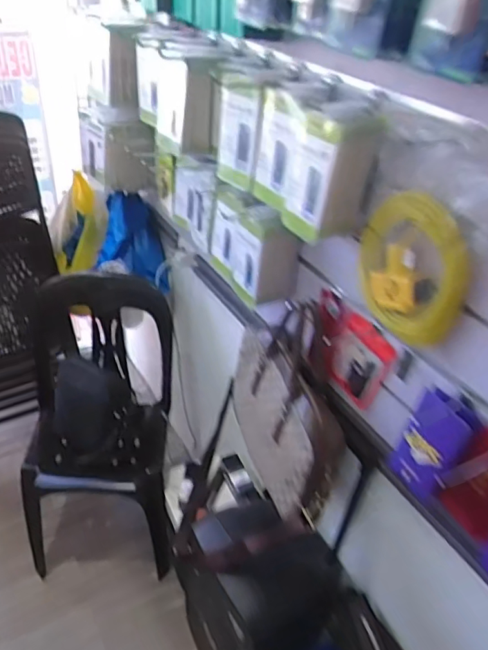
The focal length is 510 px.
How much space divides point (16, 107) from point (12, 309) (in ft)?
1.974

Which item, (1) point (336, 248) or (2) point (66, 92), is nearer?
(1) point (336, 248)

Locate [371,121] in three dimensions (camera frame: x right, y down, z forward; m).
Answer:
(0.165, -0.262, 0.685)

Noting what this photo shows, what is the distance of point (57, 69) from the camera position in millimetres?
1638

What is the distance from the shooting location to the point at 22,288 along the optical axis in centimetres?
158.3

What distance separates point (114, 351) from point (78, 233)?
38.6 centimetres

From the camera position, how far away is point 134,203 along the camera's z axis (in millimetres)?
1465

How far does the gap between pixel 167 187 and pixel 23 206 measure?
59.9 cm

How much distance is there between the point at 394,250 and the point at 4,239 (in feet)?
4.202

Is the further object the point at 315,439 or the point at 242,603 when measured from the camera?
the point at 242,603

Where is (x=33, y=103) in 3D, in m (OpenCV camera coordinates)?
(-0.635, -0.662, 1.567)

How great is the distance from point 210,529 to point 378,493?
391 millimetres

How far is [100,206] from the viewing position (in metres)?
1.468

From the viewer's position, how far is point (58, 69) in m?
1.639

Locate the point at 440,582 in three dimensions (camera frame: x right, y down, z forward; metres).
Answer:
(0.324, 0.425, 0.827)

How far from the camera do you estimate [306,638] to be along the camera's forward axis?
1016 millimetres

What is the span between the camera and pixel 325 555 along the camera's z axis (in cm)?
107.5

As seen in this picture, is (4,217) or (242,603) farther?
(4,217)

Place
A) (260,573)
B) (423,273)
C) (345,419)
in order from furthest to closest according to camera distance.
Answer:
(260,573), (345,419), (423,273)

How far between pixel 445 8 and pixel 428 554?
76.1 cm

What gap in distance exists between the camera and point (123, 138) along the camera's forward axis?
1225 millimetres

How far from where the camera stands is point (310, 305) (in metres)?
0.854

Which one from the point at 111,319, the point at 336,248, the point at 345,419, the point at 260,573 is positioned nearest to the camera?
the point at 336,248
